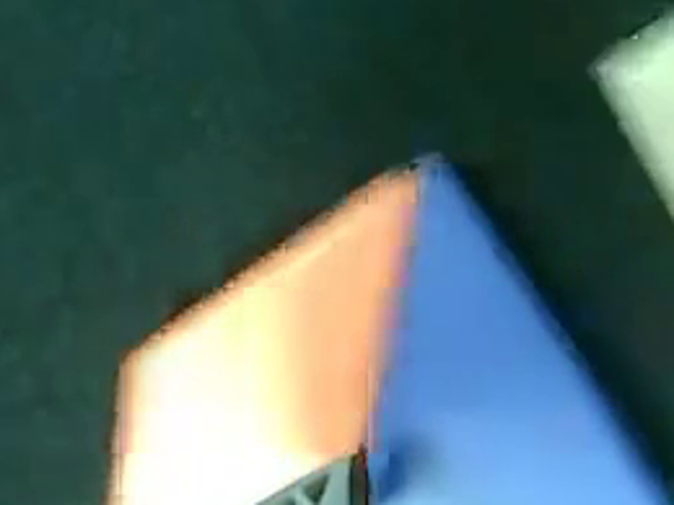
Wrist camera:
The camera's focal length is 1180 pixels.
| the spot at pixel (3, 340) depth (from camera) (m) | 0.129 |
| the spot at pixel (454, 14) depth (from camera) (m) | 0.114 |
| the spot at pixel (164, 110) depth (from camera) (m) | 0.121 |
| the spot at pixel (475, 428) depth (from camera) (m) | 0.117 |
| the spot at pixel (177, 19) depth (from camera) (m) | 0.118 |
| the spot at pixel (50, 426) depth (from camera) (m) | 0.131 |
